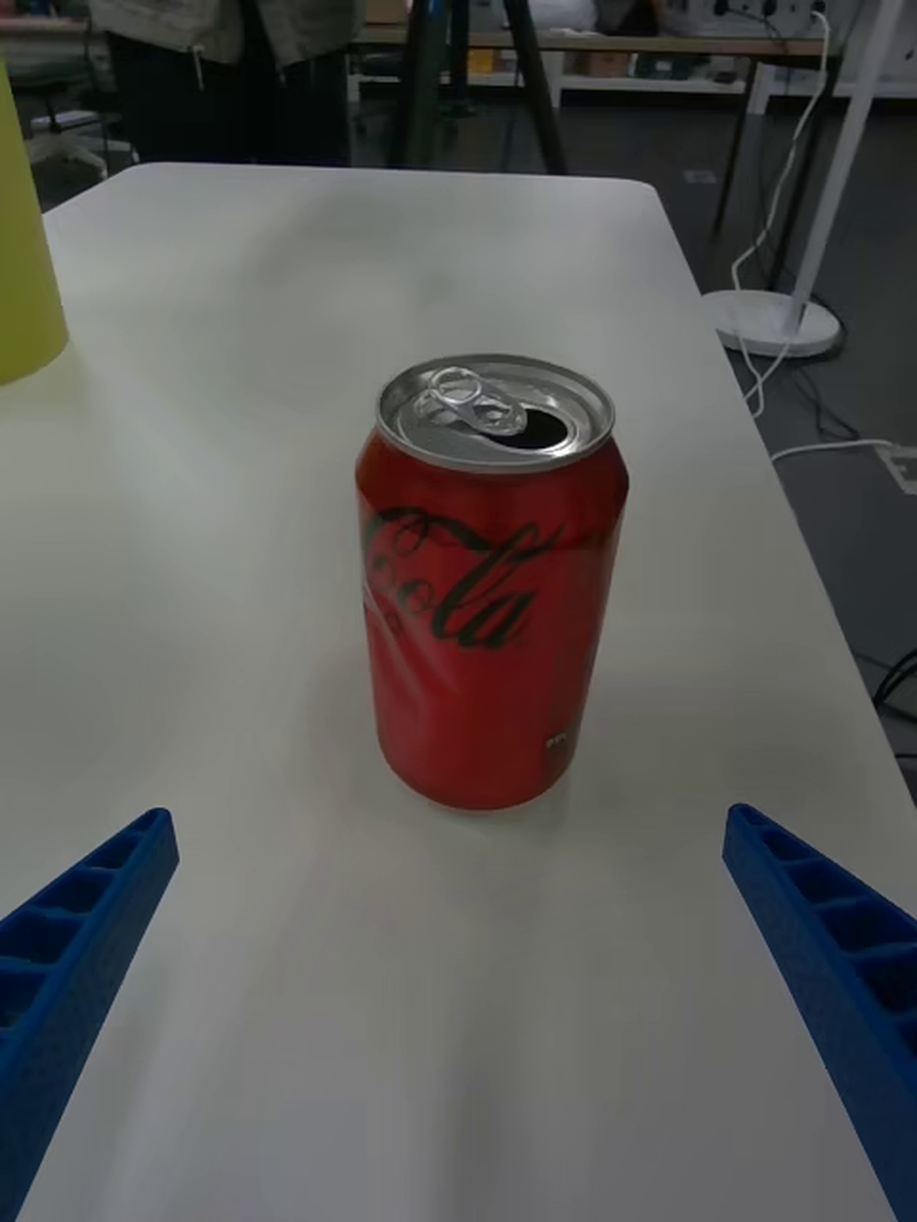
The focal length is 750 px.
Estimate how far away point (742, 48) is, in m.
2.197
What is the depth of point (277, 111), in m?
1.204
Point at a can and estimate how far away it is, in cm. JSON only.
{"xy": [491, 527], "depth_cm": 15.9}
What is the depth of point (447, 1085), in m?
0.179
